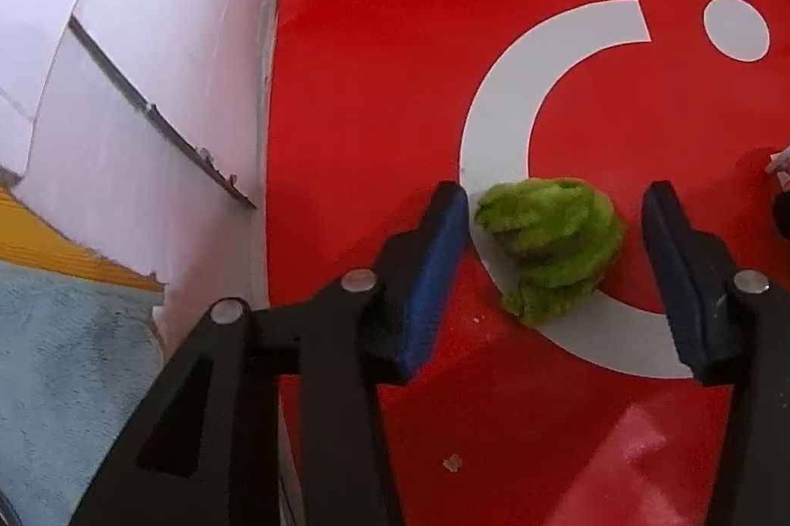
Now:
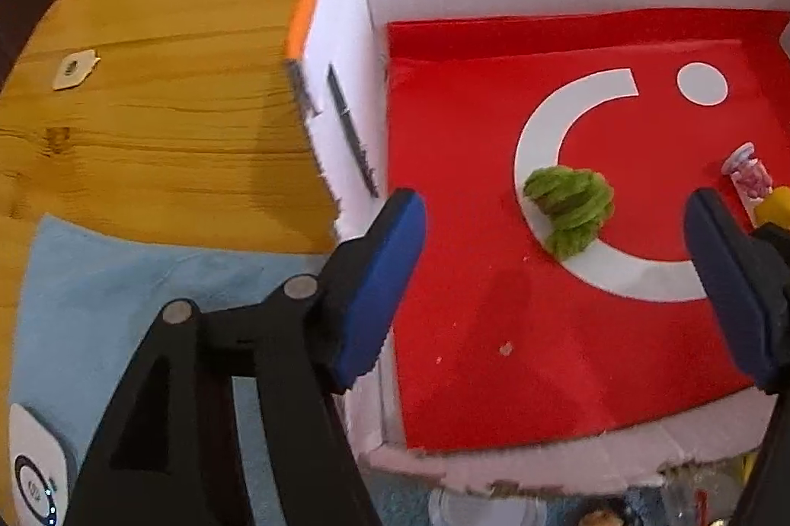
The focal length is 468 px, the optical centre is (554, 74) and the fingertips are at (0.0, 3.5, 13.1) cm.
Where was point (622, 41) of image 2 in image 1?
out of view
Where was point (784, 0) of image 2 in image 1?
out of view
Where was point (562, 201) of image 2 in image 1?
[541, 246]
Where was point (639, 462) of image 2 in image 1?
out of view
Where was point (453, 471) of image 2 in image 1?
out of view
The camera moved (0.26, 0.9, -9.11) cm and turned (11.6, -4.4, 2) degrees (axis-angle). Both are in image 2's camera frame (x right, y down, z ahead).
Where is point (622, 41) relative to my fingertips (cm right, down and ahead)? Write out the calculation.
In image 1: out of view, so can't triangulate
Depth ≈ 28.0 cm
Right of the camera = (x − centre x) × depth / focal length = (622 − 554) × 28.0 / 468 = 4.1 cm
Down from the camera = (y − centre y) × depth / focal length = (41 − 74) × 28.0 / 468 = -2.0 cm
Offset = (right, down, depth) − fingertips = (4.1, -2.0, 28.0) − (0.0, 3.5, 13.1) = (4.1, -5.5, 14.9) cm
Between the fingers? no
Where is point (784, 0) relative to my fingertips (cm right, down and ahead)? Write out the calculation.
In image 1: out of view, so can't triangulate
Depth ≈ 28.0 cm
Right of the camera ≈ 15.2 cm
Down from the camera ≈ -4.9 cm
Offset = (right, down, depth) − fingertips = (15.2, -4.9, 28.0) − (0.0, 3.5, 13.1) = (15.2, -8.4, 14.9) cm
Between the fingers? no
